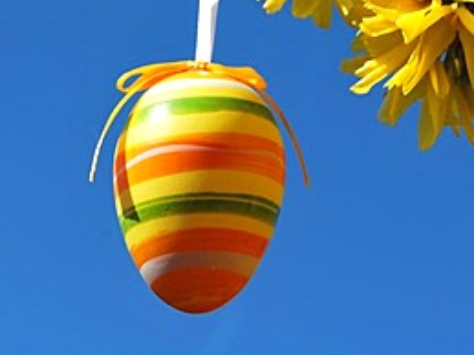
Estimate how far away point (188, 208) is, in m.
0.465
